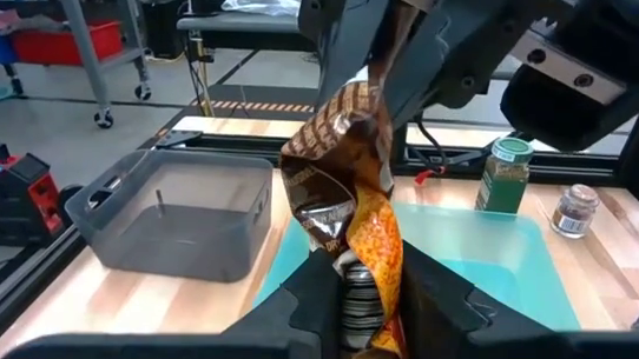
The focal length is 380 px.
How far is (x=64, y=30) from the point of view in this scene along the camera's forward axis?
2568 mm

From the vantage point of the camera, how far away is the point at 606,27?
0.426 ft

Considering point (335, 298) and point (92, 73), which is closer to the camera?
point (335, 298)

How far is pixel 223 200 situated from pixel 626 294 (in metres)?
0.480

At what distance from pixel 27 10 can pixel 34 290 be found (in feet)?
10.982

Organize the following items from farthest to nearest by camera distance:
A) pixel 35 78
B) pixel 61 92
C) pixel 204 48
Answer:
1. pixel 35 78
2. pixel 61 92
3. pixel 204 48

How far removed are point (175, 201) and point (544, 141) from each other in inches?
18.63

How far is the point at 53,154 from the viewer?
2.428 meters

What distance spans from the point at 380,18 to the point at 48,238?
1986mm

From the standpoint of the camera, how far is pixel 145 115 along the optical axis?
2.936 meters

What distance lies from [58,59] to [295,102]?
5.421 ft

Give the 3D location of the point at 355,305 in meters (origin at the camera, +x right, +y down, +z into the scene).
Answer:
(0.008, 0.027, 0.082)

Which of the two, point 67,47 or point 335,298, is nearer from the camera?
point 335,298

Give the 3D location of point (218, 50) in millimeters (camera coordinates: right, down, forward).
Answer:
(-1072, -1381, 4121)

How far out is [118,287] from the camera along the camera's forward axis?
0.407 meters

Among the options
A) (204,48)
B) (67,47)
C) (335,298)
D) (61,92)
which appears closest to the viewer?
(335,298)

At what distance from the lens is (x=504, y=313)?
6.2 cm

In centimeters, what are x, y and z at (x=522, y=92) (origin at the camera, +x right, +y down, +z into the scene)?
(8.7, -3.7, 16.1)

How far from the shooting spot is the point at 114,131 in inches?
107.06

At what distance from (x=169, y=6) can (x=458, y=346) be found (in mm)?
4309

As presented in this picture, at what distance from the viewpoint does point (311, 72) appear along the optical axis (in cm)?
357.4

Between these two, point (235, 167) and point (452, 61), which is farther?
point (235, 167)

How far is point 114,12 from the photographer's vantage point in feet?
9.894
